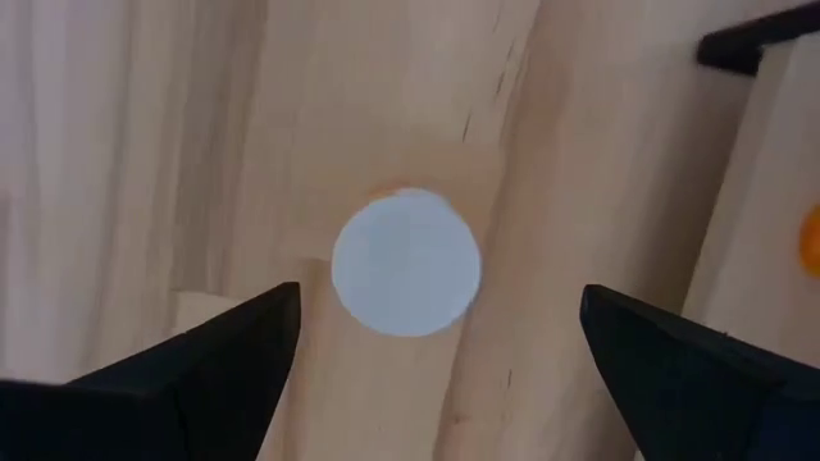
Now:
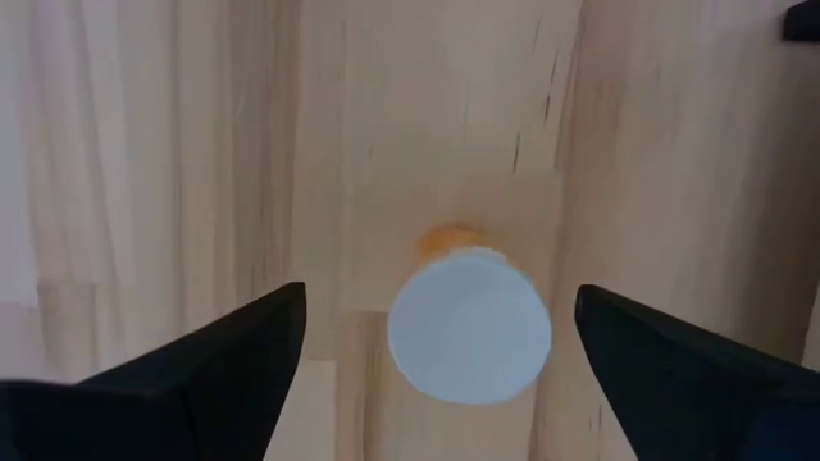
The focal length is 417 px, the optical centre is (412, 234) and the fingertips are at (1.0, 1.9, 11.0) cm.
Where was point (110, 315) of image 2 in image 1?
[24, 231]
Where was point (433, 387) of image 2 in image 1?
[372, 318]
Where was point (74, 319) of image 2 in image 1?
out of view
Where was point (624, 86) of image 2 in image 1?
[567, 81]
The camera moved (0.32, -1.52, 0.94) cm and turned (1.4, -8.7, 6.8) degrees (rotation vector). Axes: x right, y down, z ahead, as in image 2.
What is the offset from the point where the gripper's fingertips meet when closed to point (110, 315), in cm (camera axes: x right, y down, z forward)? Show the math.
Match in image 1: (24, 231)
Lens distortion: small
With the camera's turn undone = (24, 231) rotated by (-1.4, 8.7, -6.8) degrees = (130, 278)
Parallax in y = 278 - 315 = -37 px
Pixels from centre = 278 - 234 = 44 px
Depth = (focal length * move down - pixels from centre * move ahead) / parallax = (417 * (-1.52) - 44 * 0.94) / (-37) = (-633.84 - 41.36) / (-37) = -675.2 / (-37) = 18.2 cm
Right of the camera ≈ -13.4 cm
Down from the camera ≈ 3.6 cm
From the fingertips = (right, down, depth) - fingertips = (-13.4, 3.6, 18.2) - (1.0, 1.9, 11.0) = (-14.4, 1.7, 7.2) cm
Is that point where the fingertips would close? no
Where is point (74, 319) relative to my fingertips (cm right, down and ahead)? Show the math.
Match in image 1: out of view, so can't triangulate
Estimated depth ≈ 19.0 cm
Right of the camera ≈ -15.6 cm
Down from the camera ≈ 3.9 cm
From the fingertips = (right, down, depth) - fingertips = (-15.6, 3.9, 19.0) - (1.0, 1.9, 11.0) = (-16.6, 2.0, 8.0) cm
Is that point where the fingertips would close? no
